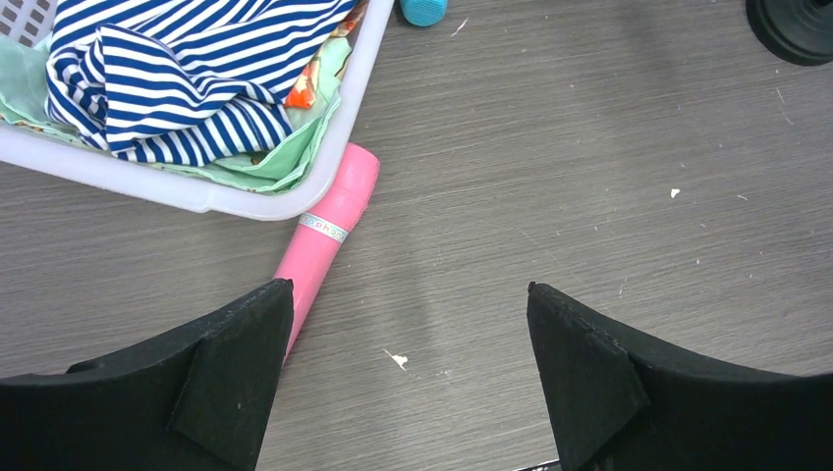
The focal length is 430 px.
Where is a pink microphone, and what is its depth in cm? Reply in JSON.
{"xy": [328, 221], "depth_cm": 29.9}
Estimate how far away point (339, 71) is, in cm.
29.5
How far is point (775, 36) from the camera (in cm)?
39.6
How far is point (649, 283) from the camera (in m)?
0.356
